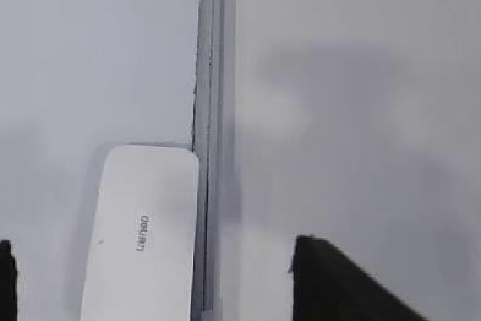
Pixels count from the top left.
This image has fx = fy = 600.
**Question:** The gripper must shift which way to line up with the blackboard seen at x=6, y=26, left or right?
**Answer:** For the blackboard seen at x=6, y=26, it's left.

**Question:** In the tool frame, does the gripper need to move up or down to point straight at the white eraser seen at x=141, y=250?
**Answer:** It's down.

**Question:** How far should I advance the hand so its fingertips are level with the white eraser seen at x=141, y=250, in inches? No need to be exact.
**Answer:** Around 8 in to go.

